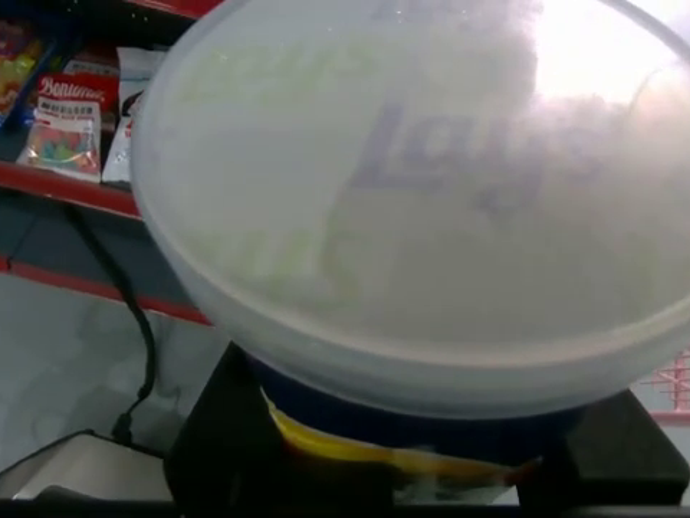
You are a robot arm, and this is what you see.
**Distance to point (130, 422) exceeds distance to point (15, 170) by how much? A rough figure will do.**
13 inches

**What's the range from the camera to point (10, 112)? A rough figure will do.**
30 inches

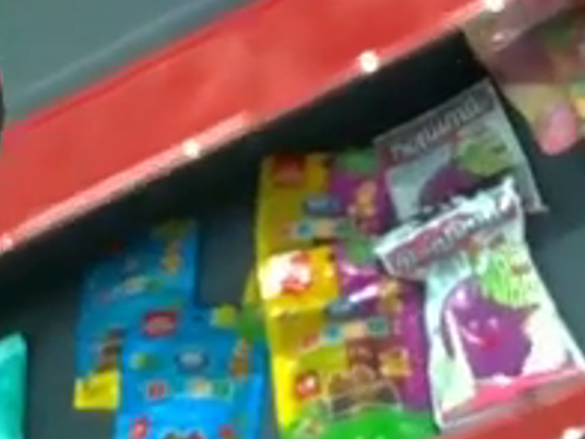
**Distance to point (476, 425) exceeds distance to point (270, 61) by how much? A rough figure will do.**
13 inches

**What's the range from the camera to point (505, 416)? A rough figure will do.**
26 inches

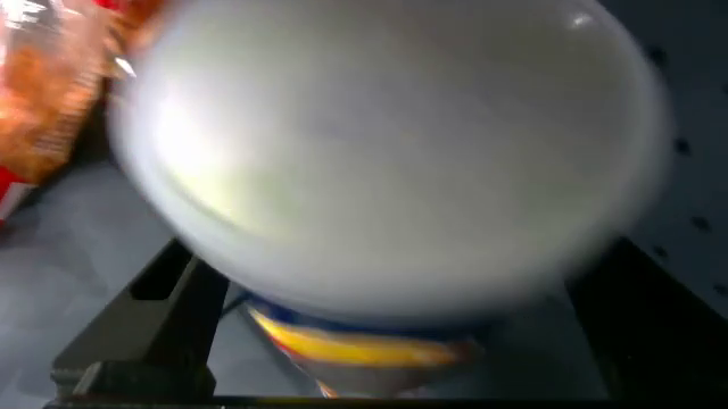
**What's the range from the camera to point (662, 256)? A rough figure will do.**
7 inches

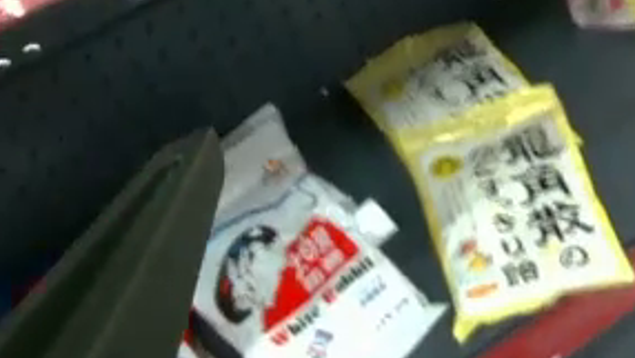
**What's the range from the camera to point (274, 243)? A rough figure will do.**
22 inches

